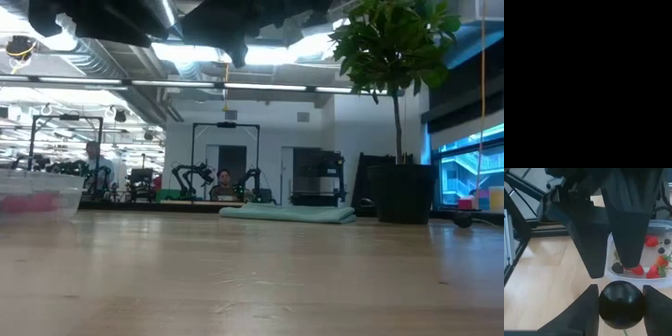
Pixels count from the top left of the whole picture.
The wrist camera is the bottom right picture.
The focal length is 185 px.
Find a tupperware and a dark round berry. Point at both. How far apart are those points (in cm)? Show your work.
Tupperware: pixel (668, 257), depth ≈ 40.9 cm
Dark round berry: pixel (621, 305), depth ≈ 8.7 cm
Gap in the image plane ≈ 14.0 cm
Depth gap = 40.9 − 8.7 = 32.2 cm
Distance = √(gap in the image plane² + depth gap²) = √(14.0² + 32.2²) = 35.1 cm
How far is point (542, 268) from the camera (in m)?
0.490
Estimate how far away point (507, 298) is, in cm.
45.4
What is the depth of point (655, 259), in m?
0.422
